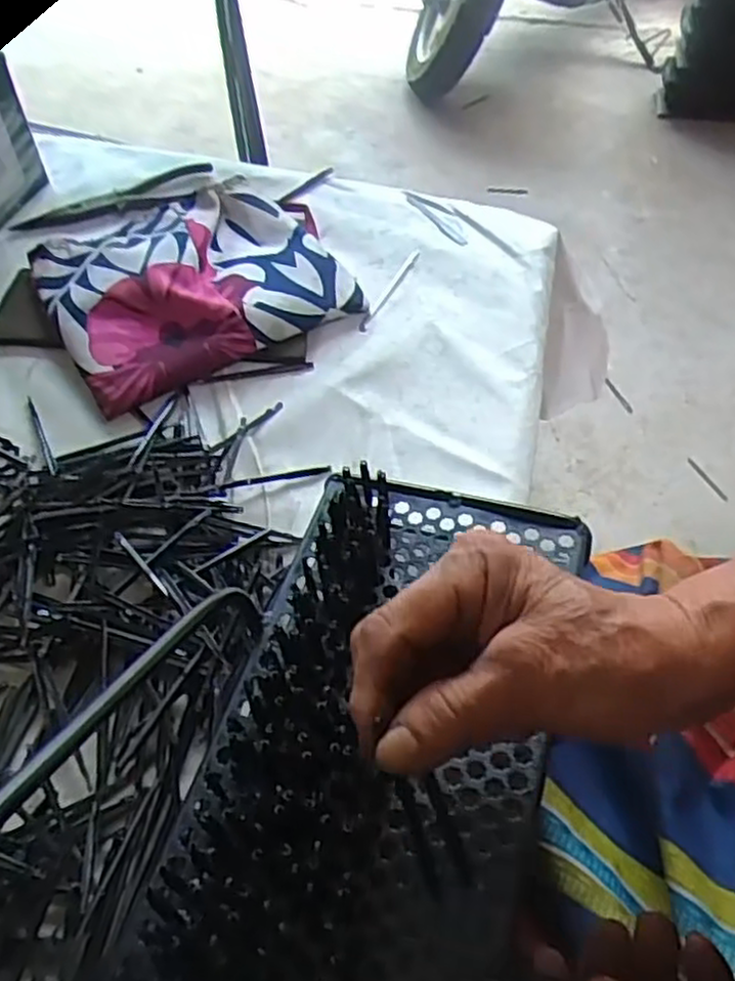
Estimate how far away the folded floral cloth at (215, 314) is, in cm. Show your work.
Opposite edges: (59, 337), (309, 230)
Real size ≈ 22.3 cm
Size in pixels = sqrt((309 - 59)^2 + (337 - 230)^2) = 272 px
Focal length ≈ 770 px
Depth = focal length * real size / size in pixels = 770 * 22.3 / 272 = 63.1 cm
